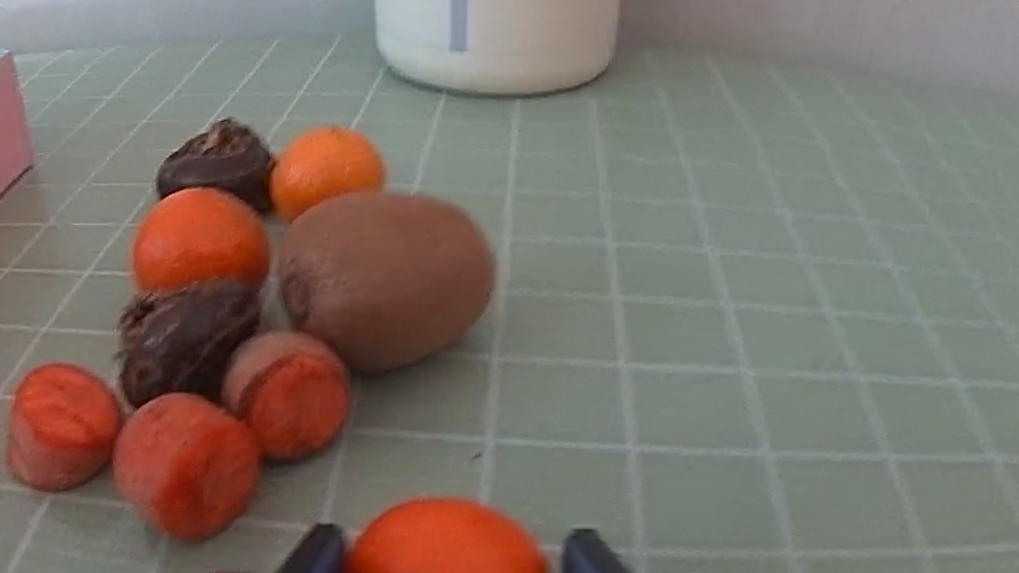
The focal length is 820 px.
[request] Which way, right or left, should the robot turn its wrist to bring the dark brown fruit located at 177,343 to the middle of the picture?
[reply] Left.
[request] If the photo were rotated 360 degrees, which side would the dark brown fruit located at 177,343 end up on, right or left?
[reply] Left.
